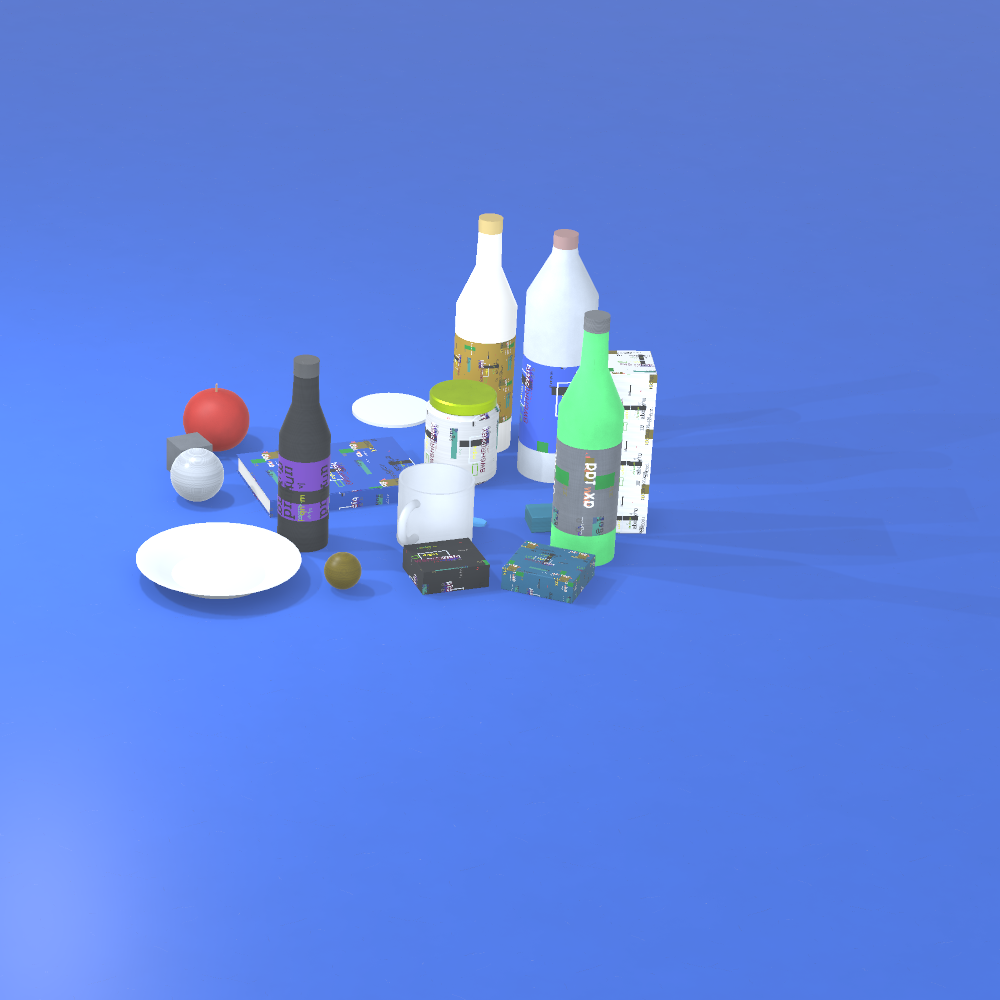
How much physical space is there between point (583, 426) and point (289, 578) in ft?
1.236

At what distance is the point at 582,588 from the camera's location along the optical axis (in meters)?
3.548

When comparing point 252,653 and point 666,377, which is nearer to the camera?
point 252,653

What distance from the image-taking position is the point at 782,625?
11.470 ft

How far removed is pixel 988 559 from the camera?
3.676m

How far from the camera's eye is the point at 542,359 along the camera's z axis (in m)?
3.747

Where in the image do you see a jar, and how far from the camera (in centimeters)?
(463, 427), 374.9 centimeters

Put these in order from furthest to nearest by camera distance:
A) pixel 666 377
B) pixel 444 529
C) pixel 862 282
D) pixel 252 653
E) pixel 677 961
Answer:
1. pixel 862 282
2. pixel 666 377
3. pixel 444 529
4. pixel 252 653
5. pixel 677 961

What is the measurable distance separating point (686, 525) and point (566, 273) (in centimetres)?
33.5

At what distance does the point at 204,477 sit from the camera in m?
3.680

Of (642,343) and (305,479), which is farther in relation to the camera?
(642,343)

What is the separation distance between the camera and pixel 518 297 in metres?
4.370

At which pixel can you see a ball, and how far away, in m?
(197,474), 3.678 m

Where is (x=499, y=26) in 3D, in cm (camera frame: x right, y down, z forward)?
(-0.1, -85.1, 556.4)

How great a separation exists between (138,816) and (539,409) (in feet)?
3.038

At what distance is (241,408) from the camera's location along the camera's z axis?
150.51 inches

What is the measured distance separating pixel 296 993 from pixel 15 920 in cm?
28.6

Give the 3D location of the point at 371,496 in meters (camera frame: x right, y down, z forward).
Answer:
(-0.155, -0.004, 3.724)

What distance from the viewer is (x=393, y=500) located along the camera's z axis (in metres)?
3.738
